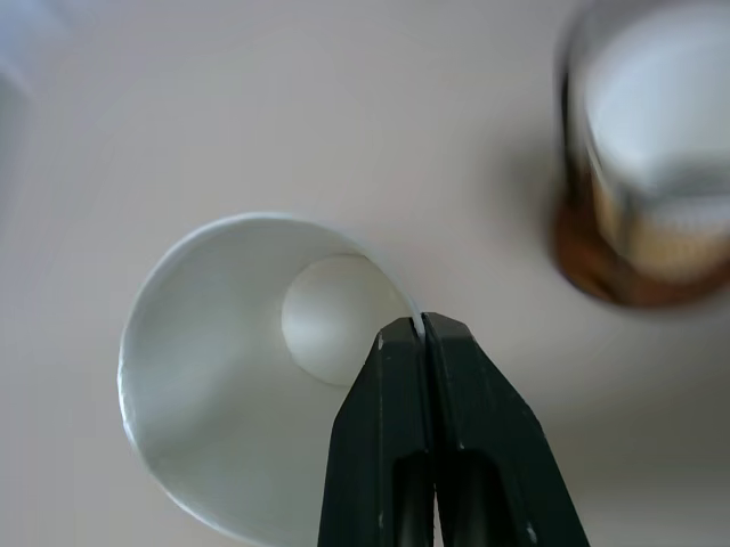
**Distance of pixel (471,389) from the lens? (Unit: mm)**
68 millimetres

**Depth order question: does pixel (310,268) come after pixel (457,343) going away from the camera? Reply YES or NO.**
YES

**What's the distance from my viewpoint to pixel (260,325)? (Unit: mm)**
152 millimetres

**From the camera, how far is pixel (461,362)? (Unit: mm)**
73 millimetres

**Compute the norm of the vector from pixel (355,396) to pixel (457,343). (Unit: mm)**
20 millimetres

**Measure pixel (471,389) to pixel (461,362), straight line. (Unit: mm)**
6 millimetres

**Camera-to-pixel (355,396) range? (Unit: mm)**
71 millimetres

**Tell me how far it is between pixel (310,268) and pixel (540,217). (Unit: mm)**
162 millimetres

